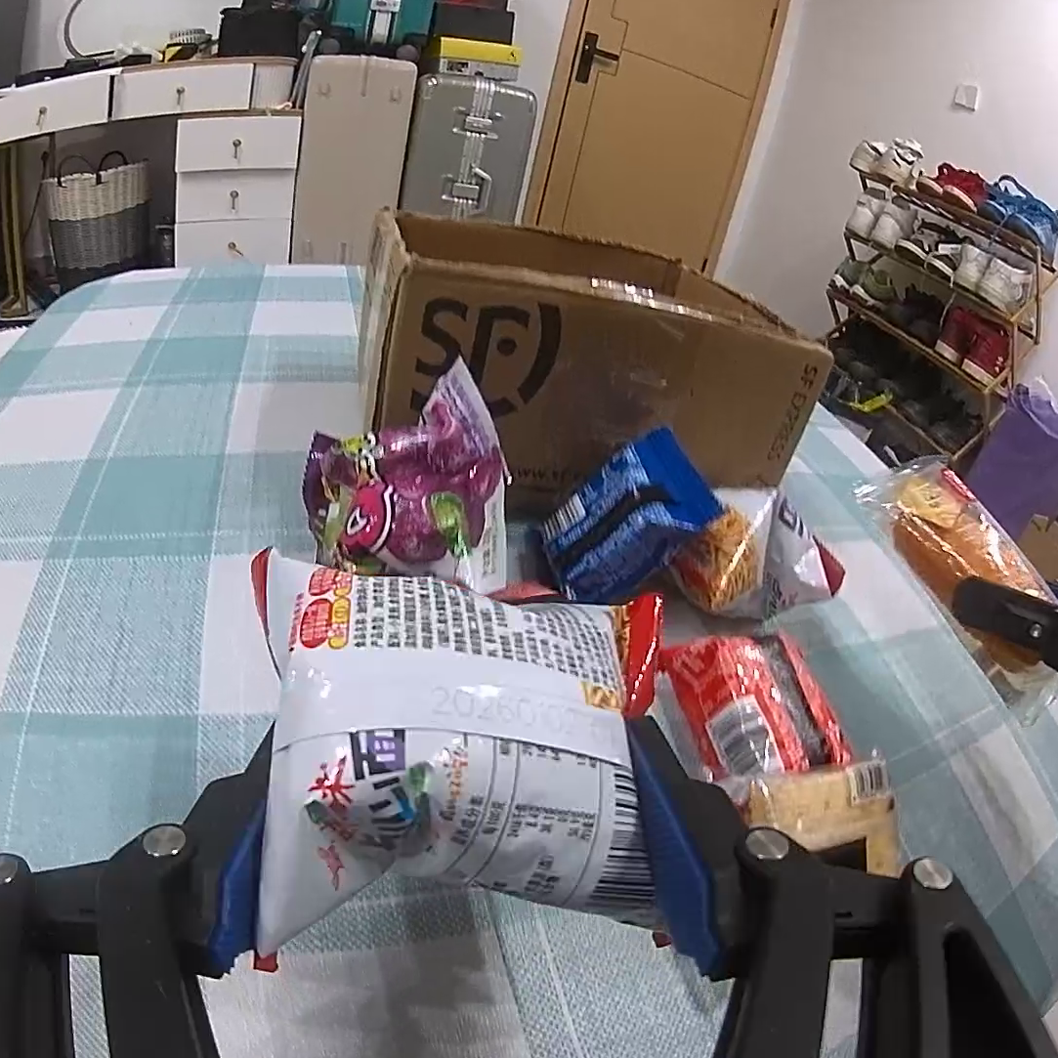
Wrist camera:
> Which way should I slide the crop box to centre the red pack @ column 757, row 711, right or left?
right
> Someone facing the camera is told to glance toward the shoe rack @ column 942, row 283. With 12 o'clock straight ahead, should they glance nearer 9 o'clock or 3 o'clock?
9 o'clock
